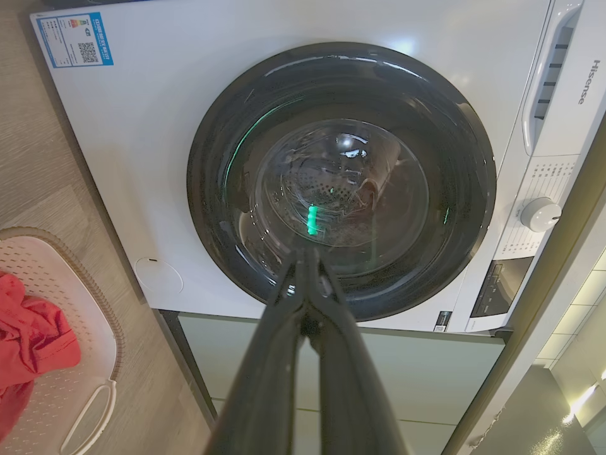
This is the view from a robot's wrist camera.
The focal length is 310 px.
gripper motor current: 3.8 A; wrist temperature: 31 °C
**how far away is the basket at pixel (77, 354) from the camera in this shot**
~47.9 cm

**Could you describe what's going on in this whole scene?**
A white front-loading washing machine with a dark round door fills most of the view, with the gripper pointing toward it. A light-colored laundry basket holding red fabric sits on the floor nearby. The picture appears turned sideways, with the machine's control panel toward the right.

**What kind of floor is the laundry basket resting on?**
It rests on a brownish floor that looks like wood planks.

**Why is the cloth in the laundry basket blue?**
It's actually red.

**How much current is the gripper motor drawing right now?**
The gripper motor is drawing 3.8 A.

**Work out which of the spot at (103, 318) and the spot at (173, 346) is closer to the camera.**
the spot at (103, 318)

